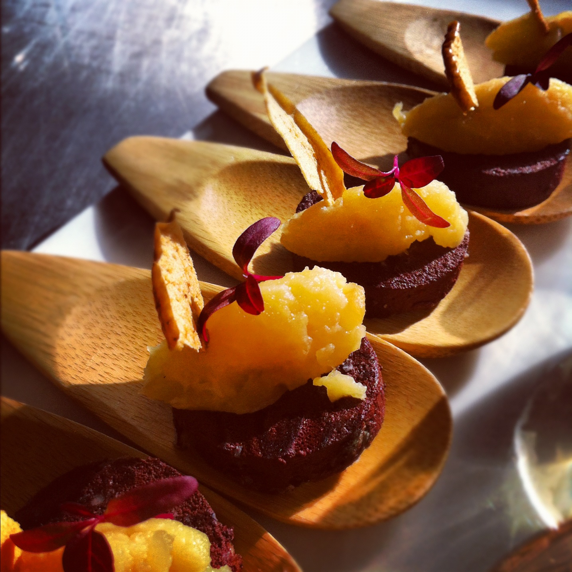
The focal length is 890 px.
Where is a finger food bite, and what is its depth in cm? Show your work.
Position in the image: (276, 375)
Edges: (248, 485), (278, 222)
Apparent span = √((278 - 248)² + (485 - 222)²) = 265 px
Real span ≈ 5.6 cm
Depth = focal length × real span / apparent span = 890 × 5.6 / 265 = 18.8 cm
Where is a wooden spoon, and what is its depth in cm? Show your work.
Position in the image: (276, 191)
Edges: (107, 154), (519, 317)
Apparent span = √((519 - 107)² + (317 - 154)²) = 443 px
Real span ≈ 10.8 cm
Depth = focal length × real span / apparent span = 890 × 10.8 / 443 = 21.7 cm
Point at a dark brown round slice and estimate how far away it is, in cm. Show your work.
Position in the image: (291, 432)
Edges: (179, 445), (384, 404)
Apparent span = √((384 - 179)² + (445 - 404)²) = 209 px
Real span ≈ 4.4 cm
Depth = focal length × real span / apparent span = 890 × 4.4 / 209 = 18.7 cm
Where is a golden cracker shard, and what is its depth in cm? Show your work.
Position in the image: (302, 142)
Edges: (257, 72), (338, 196)
Apparent span = √((338 - 257)² + (196 - 72)²) = 148 px
Real span ≈ 3.3 cm
Depth = focal length × real span / apparent span = 890 × 3.3 / 148 = 19.8 cm
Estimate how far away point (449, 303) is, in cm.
21.7
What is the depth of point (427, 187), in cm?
20.6
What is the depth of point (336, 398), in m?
0.189
